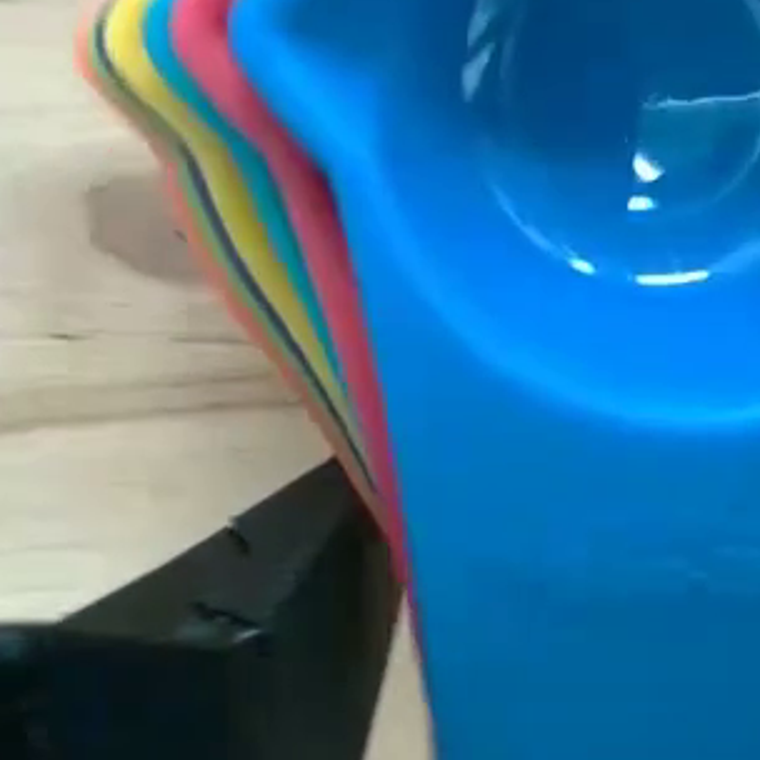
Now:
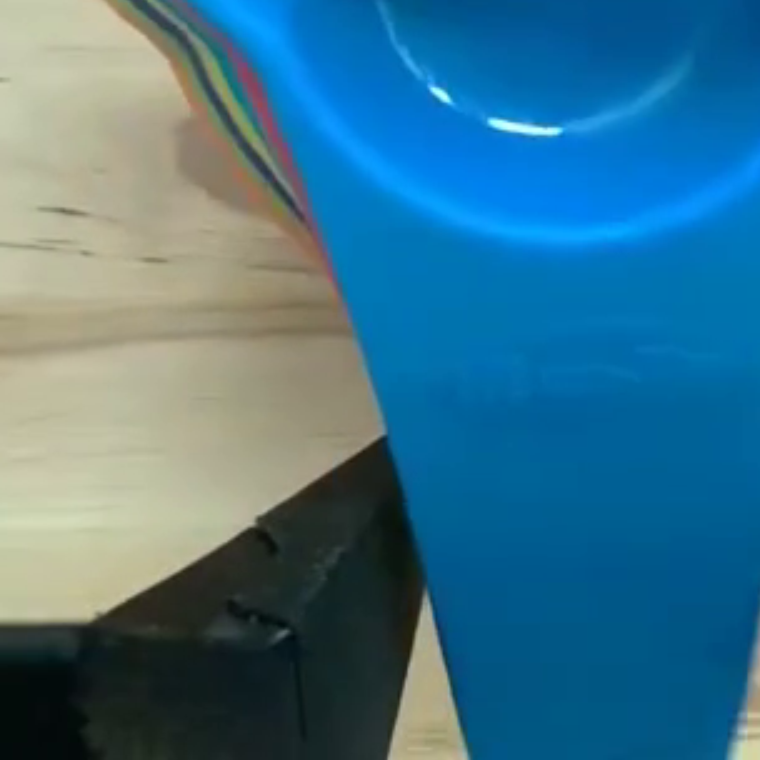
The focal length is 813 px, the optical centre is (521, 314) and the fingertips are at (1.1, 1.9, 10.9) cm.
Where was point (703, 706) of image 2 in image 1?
out of view
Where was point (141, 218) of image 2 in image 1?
[46, 292]
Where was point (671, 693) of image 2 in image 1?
out of view
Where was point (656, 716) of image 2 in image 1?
out of view
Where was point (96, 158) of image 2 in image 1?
[5, 229]
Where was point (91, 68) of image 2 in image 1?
[0, 133]
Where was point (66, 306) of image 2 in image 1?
out of view
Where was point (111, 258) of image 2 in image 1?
[15, 337]
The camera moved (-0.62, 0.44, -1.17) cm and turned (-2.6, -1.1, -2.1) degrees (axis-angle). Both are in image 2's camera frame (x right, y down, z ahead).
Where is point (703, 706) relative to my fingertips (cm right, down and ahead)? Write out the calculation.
In image 1: out of view, so can't triangulate
Estimated depth ≈ 9.1 cm
Right of the camera = (x − centre x) × depth / focal length = (703 − 521) × 9.1 / 813 = 2.0 cm
Down from the camera = (y − centre y) × depth / focal length = (706 − 314) × 9.1 / 813 = 4.4 cm
Offset = (right, down, depth) − fingertips = (2.0, 4.4, 9.1) − (1.1, 1.9, 10.9) = (0.9, 2.5, -1.8) cm
Is that point where the fingertips would close? maybe
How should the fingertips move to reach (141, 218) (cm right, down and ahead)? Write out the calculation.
In image 1: (46, 292)
Lens distortion: small
Corrected for the turn = (46, 292) rotated by (2.6, 1.1, 2.1) degrees = (67, 238)
Parallax in x = 67 − 141 = -74 px
Pixels from centre = 67 − 521 = -454 px
Depth = (focal length × move right − pixels from centre × move ahead) / parallax = (813 × (-0.62) − (-454) × (-1.17)) / (-74) = (-504.06 − 531.18) / (-74) = -1035.24 / (-74) = 14.0 cm
Right of the camera = (x − centre x) × depth / focal length = (141 − 521) × 14.0 / 813 = -6.5 cm
Down from the camera = (y − centre y) × depth / focal length = (218 − 314) × 14.0 / 813 = -1.7 cm
Offset = (right, down, depth) − fingertips = (-6.5, -1.7, 14.0) − (1.1, 1.9, 10.9) = (-7.6, -3.6, 3.1) cm
Is that point where the fingertips would close? no
